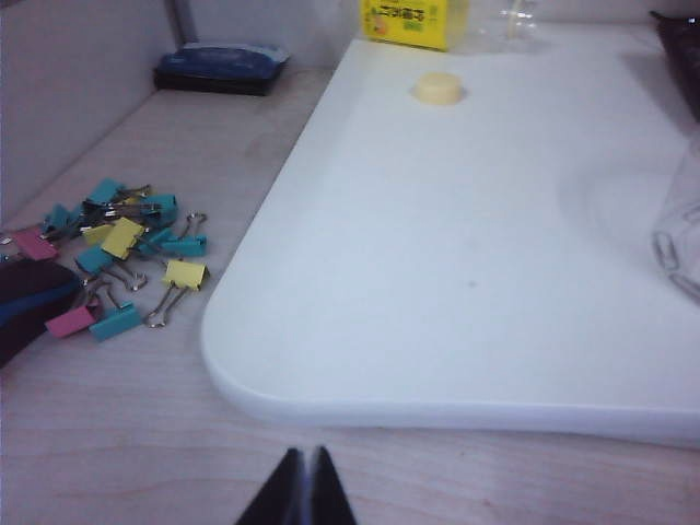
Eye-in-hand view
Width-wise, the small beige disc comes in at 3.4 centimeters.
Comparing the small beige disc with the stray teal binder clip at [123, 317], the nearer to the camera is the stray teal binder clip.
